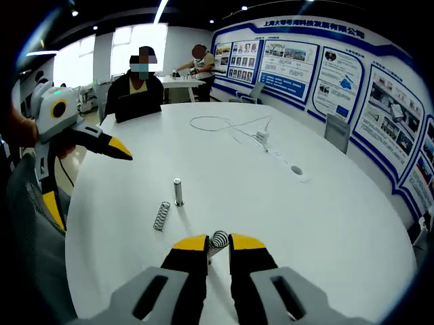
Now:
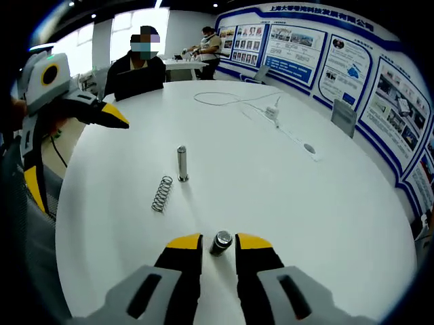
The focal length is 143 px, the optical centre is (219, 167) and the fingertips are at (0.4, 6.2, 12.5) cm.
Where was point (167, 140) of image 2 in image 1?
[166, 165]
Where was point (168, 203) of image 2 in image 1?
[167, 224]
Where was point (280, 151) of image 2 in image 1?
[267, 175]
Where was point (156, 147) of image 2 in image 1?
[156, 174]
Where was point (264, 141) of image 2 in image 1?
[252, 167]
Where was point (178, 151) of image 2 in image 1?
[174, 182]
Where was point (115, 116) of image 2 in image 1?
[120, 150]
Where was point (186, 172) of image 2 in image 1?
[182, 199]
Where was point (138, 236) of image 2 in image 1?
[142, 250]
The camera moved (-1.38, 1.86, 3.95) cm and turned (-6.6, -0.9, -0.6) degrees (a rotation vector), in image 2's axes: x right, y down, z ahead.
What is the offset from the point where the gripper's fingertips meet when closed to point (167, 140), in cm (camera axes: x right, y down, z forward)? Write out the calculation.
Match in image 1: (166, 165)
Lens distortion: too large to triangulate
Estimated depth ~ 27.6 cm
Right of the camera ~ -10.6 cm
Down from the camera ~ -5.5 cm
From the fingertips = (right, down, depth) - fingertips = (-10.6, -5.5, 27.6) - (0.4, 6.2, 12.5) = (-11.0, -11.7, 15.1) cm
Between the fingers? no
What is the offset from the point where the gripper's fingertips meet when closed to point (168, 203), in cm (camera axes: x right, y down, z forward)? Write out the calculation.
Match in image 1: (167, 224)
Lens distortion: small
Corrected for the turn = (167, 224) rotated by (6.6, 0.9, 0.6) degrees = (171, 205)
Disparity in x = 171 - 168 = 3 px, too small to triangulate
Estimated depth ~ 18.0 cm
Right of the camera ~ -6.9 cm
Down from the camera ~ 4.9 cm
From the fingertips = (right, down, depth) - fingertips = (-6.9, 4.9, 18.0) - (0.4, 6.2, 12.5) = (-7.3, -1.3, 5.5) cm
Between the fingers? no
